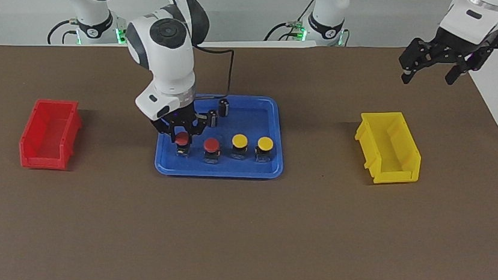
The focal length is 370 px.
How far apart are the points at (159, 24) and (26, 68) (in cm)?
69.3
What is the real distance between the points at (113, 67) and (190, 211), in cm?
54.4
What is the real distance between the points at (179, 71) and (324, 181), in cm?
51.0
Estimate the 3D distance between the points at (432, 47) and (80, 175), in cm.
84.4
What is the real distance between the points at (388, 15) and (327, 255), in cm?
154.2
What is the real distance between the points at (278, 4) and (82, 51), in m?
1.069
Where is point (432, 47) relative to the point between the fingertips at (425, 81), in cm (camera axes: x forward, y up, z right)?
-8.4, 5.3, -3.6
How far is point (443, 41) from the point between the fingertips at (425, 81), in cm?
12.3
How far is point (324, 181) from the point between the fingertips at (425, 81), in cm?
35.0
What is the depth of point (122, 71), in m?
1.176
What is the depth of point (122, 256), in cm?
84.6
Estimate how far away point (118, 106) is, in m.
1.096
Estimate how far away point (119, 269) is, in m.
0.829
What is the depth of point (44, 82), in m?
1.139
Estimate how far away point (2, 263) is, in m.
0.832
